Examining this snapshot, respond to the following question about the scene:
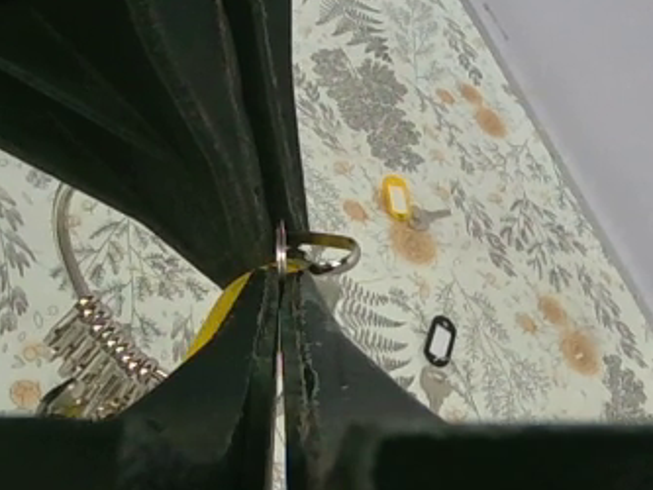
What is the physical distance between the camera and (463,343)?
617 millimetres

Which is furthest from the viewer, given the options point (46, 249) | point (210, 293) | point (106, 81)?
point (210, 293)

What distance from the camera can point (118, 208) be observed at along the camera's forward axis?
0.158 metres

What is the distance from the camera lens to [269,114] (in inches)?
5.62

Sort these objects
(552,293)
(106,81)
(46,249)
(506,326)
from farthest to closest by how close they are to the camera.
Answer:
(552,293) > (506,326) > (46,249) > (106,81)

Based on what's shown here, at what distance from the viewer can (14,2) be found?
0.129 m

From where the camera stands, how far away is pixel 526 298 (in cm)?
67.9

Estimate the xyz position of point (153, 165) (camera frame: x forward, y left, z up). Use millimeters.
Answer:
(150, 34, 16)

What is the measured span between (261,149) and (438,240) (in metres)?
0.532

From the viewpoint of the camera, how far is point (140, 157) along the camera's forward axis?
0.493 feet

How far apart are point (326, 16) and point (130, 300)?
0.412 meters

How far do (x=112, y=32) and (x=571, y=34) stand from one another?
2.593ft

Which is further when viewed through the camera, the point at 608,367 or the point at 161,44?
the point at 608,367

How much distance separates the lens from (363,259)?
61.8 cm

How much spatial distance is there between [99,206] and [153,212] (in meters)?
0.392

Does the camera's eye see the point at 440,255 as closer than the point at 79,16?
No

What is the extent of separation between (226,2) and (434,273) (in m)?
0.532

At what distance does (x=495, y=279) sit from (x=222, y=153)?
568 mm

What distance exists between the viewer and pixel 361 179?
66.9 cm

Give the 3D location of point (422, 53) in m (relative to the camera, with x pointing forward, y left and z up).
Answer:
(0.820, -0.103, 0.206)

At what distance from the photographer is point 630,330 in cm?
72.1

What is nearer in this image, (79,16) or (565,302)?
(79,16)

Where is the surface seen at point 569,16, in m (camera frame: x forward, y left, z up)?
(0.833, -0.265, 0.249)
